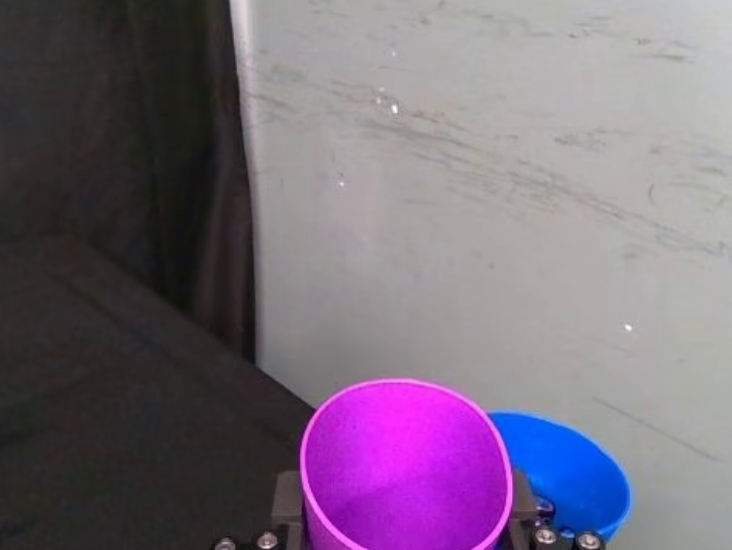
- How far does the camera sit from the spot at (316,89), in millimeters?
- 794 mm
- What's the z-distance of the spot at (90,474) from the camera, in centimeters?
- 42.3 cm
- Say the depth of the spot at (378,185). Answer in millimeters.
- 757 mm
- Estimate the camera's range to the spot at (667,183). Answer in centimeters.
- 50.7 cm
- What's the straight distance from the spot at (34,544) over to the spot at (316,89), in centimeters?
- 60.7 cm
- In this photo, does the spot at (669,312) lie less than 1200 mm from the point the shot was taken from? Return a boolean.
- True
